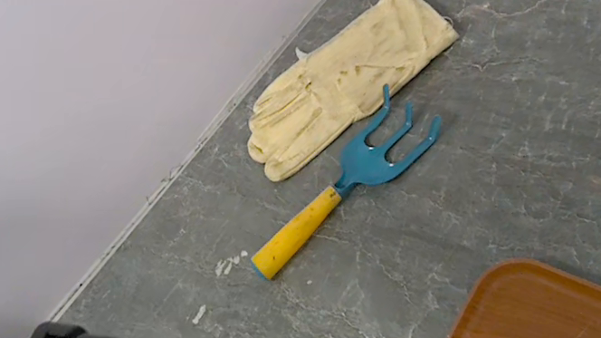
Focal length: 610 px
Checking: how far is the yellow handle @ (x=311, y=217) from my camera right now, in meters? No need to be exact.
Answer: Roughly 0.57 meters from the viewpoint.
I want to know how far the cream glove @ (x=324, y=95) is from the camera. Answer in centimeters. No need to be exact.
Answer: The cream glove @ (x=324, y=95) sits about 66 centimeters away.
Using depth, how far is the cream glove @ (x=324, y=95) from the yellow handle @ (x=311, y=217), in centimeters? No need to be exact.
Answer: Best guess: 15 centimeters.
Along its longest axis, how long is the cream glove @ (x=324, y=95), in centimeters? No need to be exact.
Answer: Somewhere around 24 centimeters.
